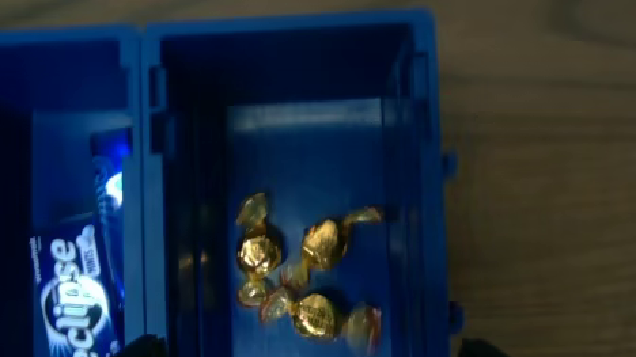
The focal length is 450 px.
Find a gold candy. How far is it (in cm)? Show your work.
Location: (362, 331)
Opposite edges: (362, 304), (362, 356)
Size in pixels = 356 − 304 = 52 px
True size ≈ 2.6 cm
Distance = focal length × true size / size in pixels = 450 × 2.6 / 52 = 22.5 cm
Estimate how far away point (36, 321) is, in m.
0.224
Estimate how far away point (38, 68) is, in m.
0.175
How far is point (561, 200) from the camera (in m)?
0.229
